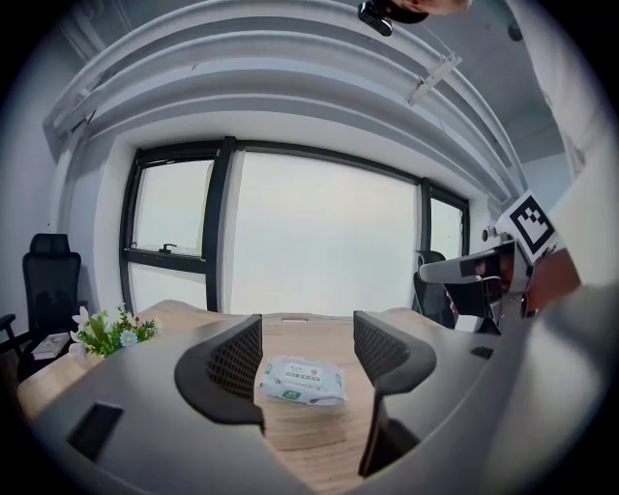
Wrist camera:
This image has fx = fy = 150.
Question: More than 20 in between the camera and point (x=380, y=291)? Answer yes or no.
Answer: yes

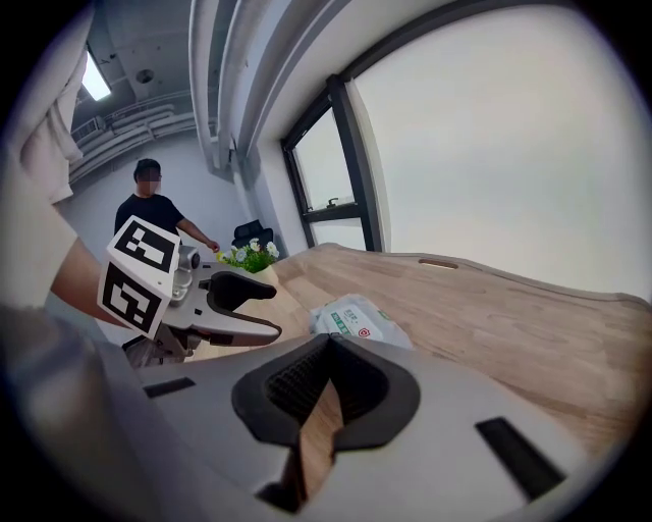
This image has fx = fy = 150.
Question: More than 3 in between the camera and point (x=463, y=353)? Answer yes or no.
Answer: yes

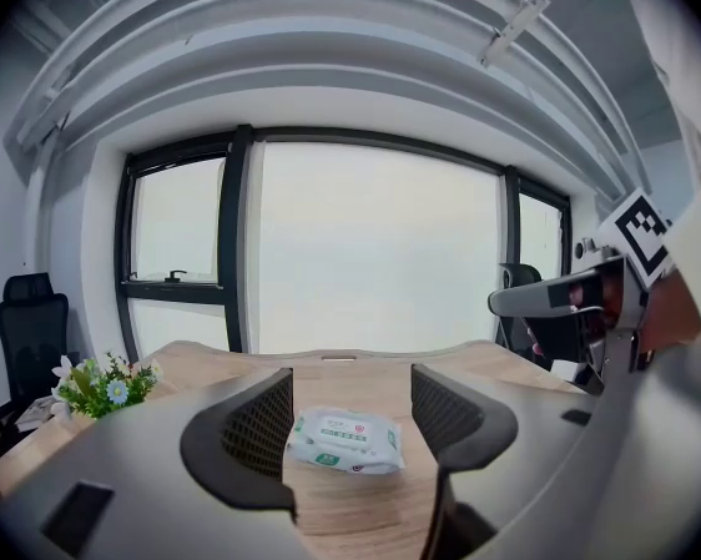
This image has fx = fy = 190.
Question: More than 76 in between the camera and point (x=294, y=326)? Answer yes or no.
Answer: no

